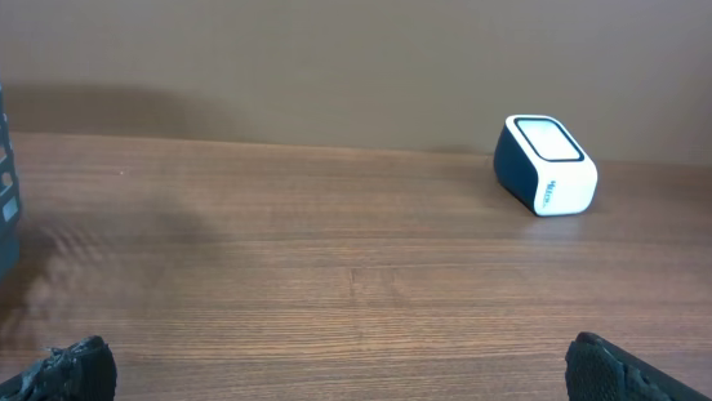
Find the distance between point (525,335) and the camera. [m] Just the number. 0.329
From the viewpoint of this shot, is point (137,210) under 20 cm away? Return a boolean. False
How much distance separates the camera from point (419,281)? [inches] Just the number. 14.7
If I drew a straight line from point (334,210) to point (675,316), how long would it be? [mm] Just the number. 335
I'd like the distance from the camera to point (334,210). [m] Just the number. 0.467
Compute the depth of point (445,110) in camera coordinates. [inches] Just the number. 24.6
